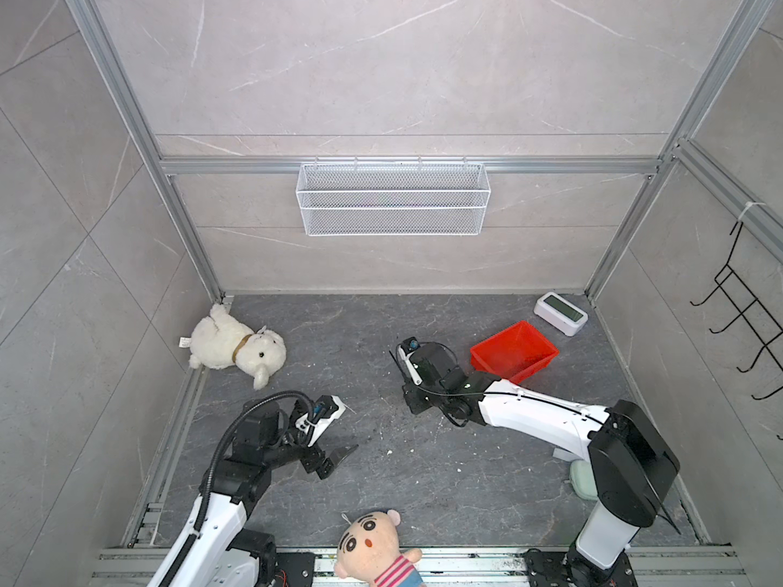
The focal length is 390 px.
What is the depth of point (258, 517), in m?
0.82
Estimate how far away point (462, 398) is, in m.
0.64
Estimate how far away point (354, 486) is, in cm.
86.1
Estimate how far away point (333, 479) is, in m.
0.87
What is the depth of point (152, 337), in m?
0.94
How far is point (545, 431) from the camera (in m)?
0.55
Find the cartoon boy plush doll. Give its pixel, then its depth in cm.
(369, 550), 70.1 cm
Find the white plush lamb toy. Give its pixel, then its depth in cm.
(217, 341), 100.1 cm
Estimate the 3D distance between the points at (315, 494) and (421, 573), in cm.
26.4
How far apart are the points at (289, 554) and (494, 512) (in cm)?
42.3
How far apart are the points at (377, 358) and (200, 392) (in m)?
0.47
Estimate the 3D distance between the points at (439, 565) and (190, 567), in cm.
48.3
